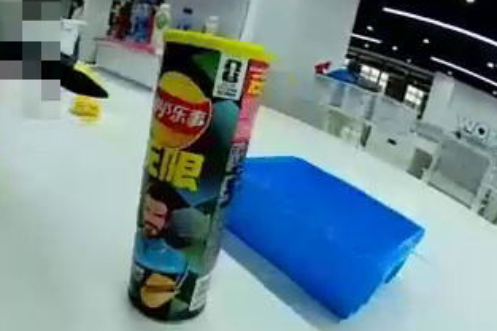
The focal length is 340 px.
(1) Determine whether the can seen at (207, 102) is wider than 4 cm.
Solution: yep
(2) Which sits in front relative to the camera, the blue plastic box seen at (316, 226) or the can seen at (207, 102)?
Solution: the can
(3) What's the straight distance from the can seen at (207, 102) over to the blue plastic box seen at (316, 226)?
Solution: 18.0 cm
